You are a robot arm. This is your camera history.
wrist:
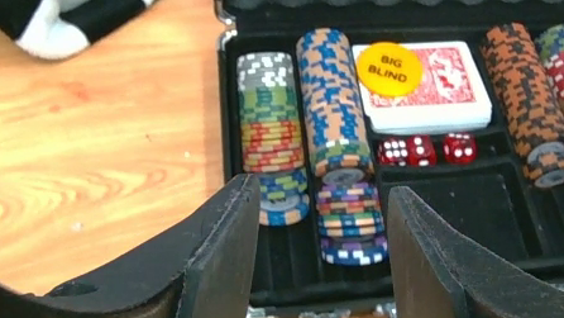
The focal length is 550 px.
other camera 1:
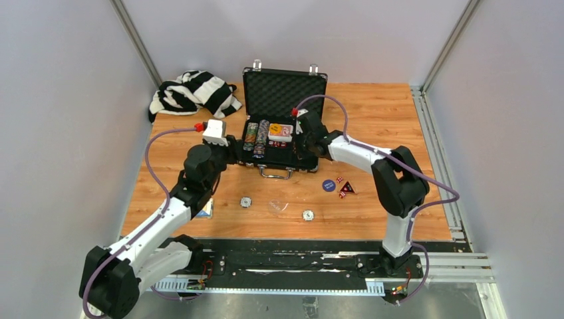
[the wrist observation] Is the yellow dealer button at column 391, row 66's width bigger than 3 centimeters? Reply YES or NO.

YES

